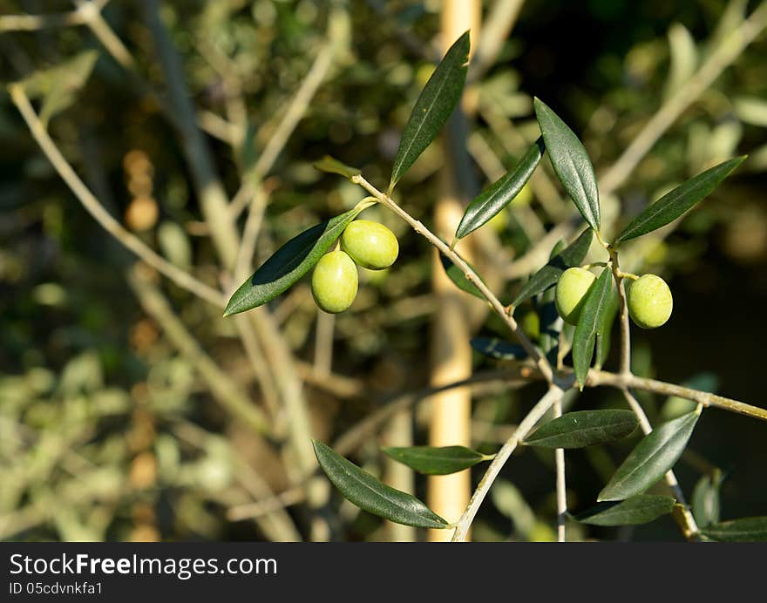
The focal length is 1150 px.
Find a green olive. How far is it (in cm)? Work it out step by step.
Location: (335, 281)
Edge pixels: (331, 313), (337, 251)
Size in pixels = √((337 - 331)² + (313 - 251)²) = 62 px
Actual size ≈ 2.1 cm
Distance from the camera = focal length · actual size / size in pixels = 1150 · 2.1 / 62 = 39.0 cm
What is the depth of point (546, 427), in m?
0.419
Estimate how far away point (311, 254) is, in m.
0.394
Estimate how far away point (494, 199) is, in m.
0.423
